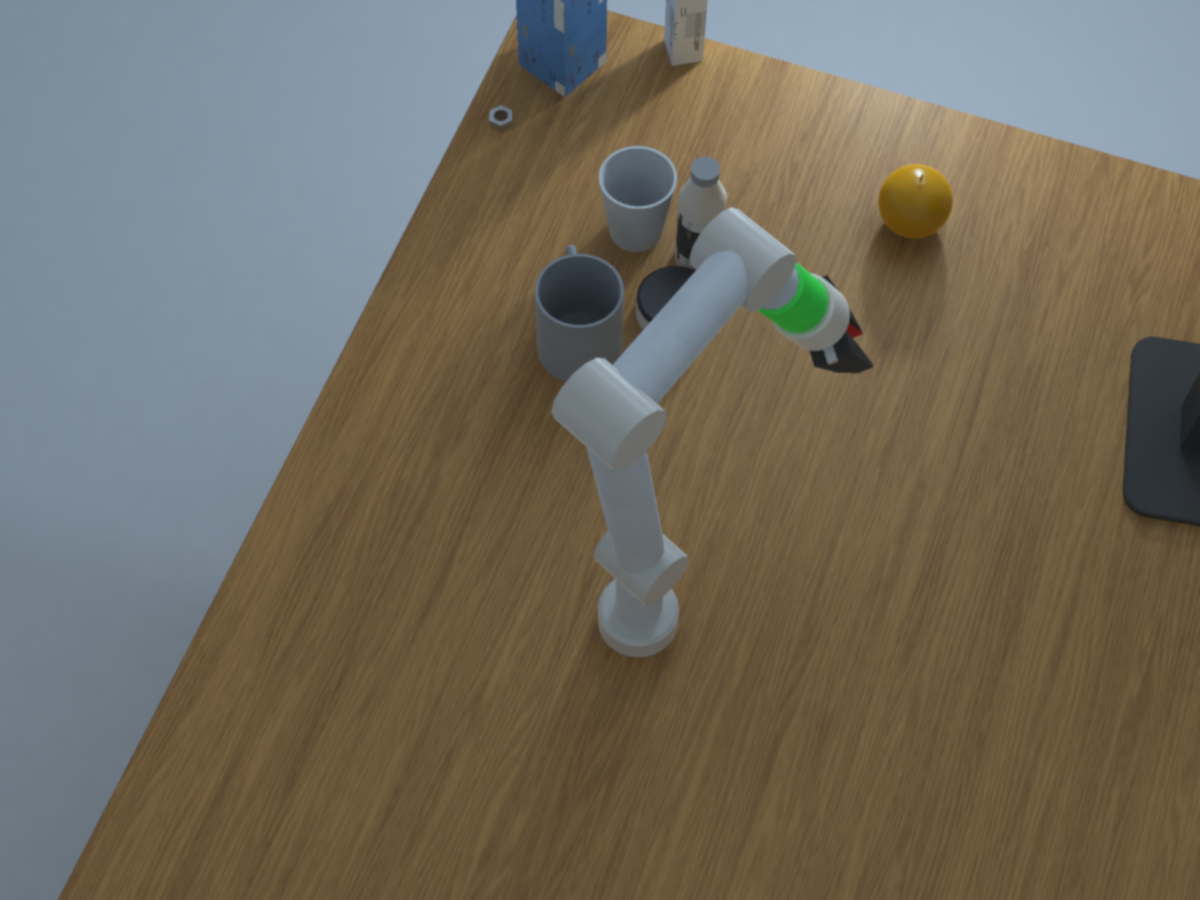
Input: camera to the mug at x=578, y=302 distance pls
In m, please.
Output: 2.04 m
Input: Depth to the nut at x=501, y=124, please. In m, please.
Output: 2.17 m
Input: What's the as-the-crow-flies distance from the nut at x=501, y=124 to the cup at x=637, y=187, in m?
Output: 0.19 m
